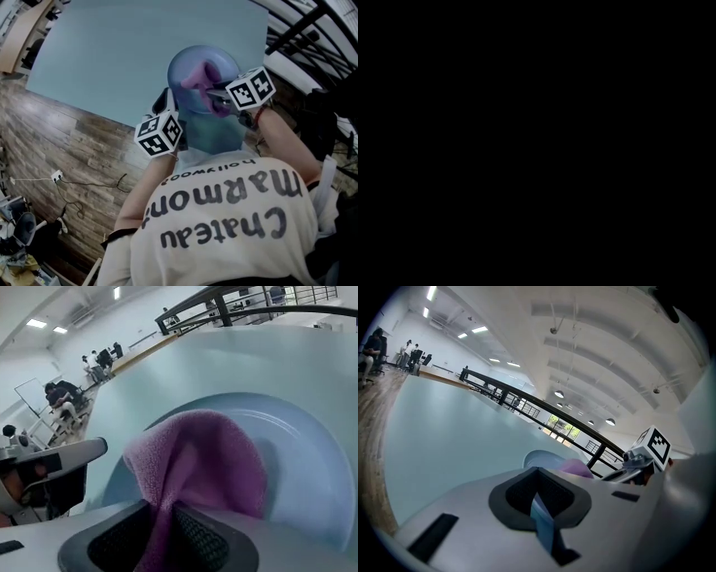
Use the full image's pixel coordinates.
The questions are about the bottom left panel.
what depth is the spot at [46, 474] at
around 12.3 centimeters

Range to the spot at [128, 385]?
around 61.9 centimeters

Which is nearer to the camera, would you say: the spot at [169, 371] or the spot at [38, 490]?
the spot at [38, 490]

Which one is more distant from the lens: the spot at [74, 429] or the spot at [199, 351]?
the spot at [74, 429]

For this image, determine the depth of the spot at [173, 520].
around 9.7 centimeters

distance the spot at [74, 429] and the spot at [169, 371]
around 404.3 centimeters

In three-dimensional space, how far apart are the spot at [199, 351] and the spot at [38, 490]?
around 63.8 centimeters

Not the pixel distance, the real one: how far is the spot at [128, 385] from the spot at [173, 520]?
around 62.4 centimeters

